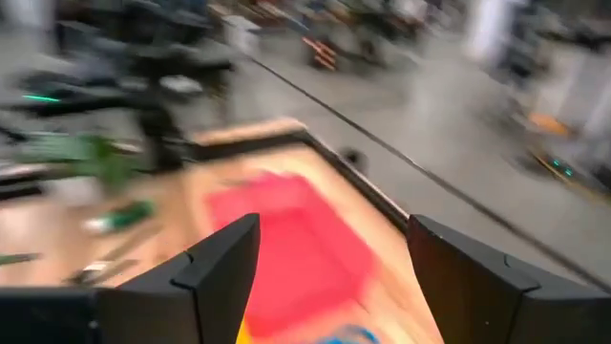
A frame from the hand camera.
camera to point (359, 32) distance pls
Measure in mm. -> Around 5021 mm.
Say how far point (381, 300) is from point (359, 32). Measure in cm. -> That's roughly 526.0 cm.
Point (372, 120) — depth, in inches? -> Estimated at 139.4 in.
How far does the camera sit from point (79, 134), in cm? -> Maybe 55.5 cm.
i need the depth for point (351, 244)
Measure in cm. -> 46.2 cm from the camera.
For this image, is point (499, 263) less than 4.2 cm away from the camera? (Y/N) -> N
